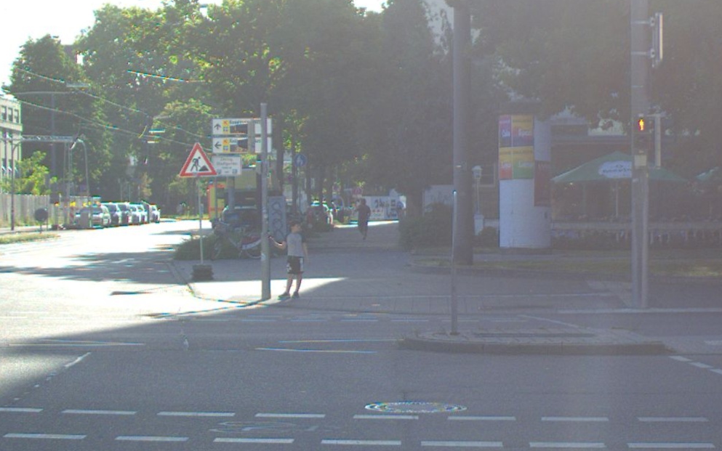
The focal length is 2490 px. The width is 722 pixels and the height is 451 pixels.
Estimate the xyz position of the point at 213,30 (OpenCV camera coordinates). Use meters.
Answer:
(-4.52, -5.92, 76.31)

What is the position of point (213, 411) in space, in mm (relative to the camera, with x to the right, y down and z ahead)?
(-1093, 1369, 18503)

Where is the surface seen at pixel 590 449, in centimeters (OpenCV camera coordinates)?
(150, 146, 1626)

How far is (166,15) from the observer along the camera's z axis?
7903 centimetres

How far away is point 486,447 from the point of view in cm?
1640

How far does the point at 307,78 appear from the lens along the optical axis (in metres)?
76.9

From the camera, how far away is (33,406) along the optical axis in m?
18.7

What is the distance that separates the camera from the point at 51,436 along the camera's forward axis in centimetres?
1651

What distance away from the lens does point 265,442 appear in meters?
16.4

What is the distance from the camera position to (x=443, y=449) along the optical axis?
1622 cm

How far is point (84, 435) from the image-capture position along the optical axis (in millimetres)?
16597

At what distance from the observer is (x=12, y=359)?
2375 centimetres
